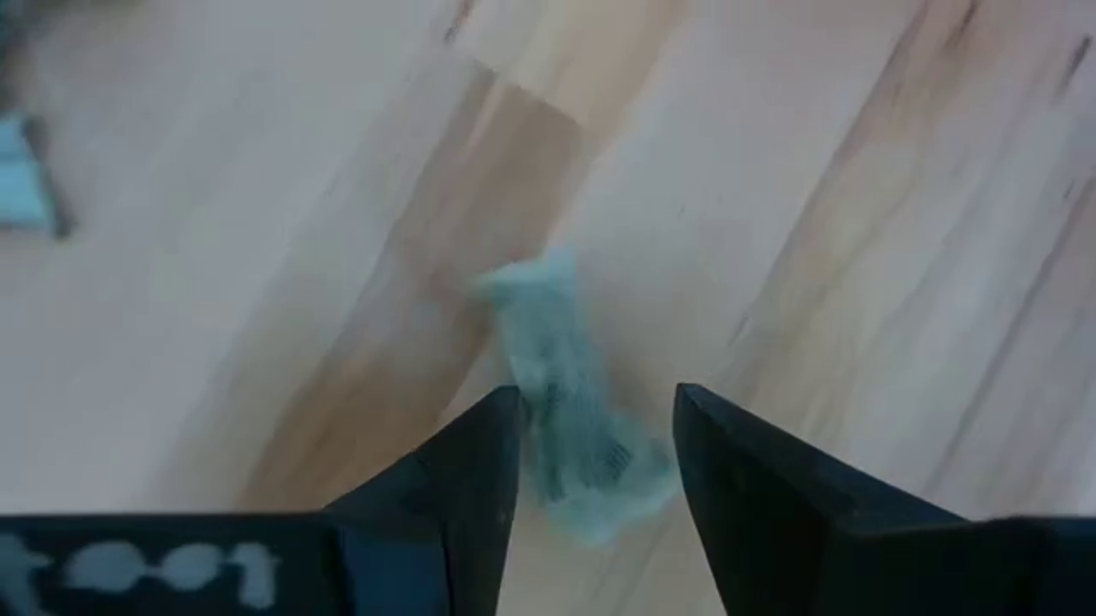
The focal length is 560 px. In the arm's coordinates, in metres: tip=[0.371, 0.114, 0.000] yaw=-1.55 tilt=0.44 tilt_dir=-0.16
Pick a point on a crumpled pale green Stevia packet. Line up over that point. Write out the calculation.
Crumpled pale green Stevia packet: at (565, 420)
Going straight down, the gripper lands at: (601, 409)
Error right in the image ~ -0.007 m
Error up in the image ~ -0.002 m
Image right, in the arm's axes = (cos(yaw), sin(yaw)) = (cos(-1.55), sin(-1.55)) = (0.021, -1.000)
Image up, in the arm's axes = (-sin(yaw), cos(yaw)) = (1.000, 0.021)
Move = error right * image right + error up * image up = -0.007 * (0.021, -1.000) + (-0.002) * (1.000, 0.021) = (-0.002, 0.007) m
Target = tip + move = (0.371, 0.114) + (-0.002, 0.007) = (0.369, 0.121) m
Length of the move = sqrt((-0.002)**2 + 0.007**2) = 0.007 m
Lined up to begin with (within 0.02 m)? 0.007 < 0.02, so yes
